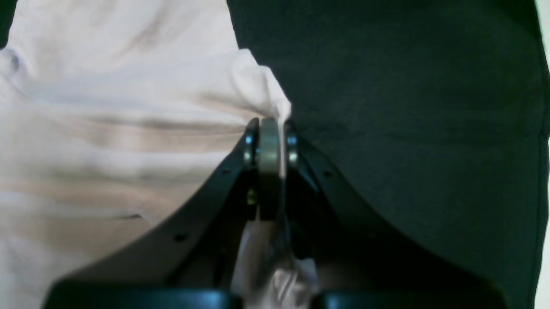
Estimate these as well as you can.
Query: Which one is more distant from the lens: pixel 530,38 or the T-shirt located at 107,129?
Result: pixel 530,38
